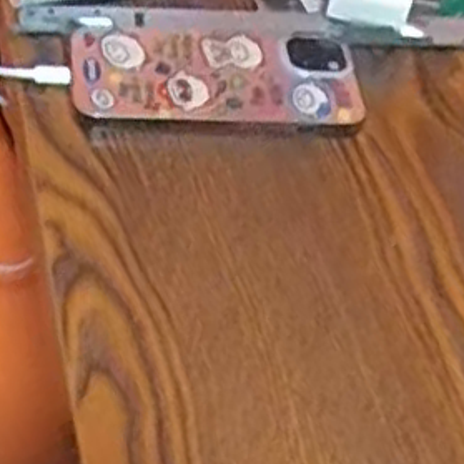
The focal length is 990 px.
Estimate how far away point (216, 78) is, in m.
0.50
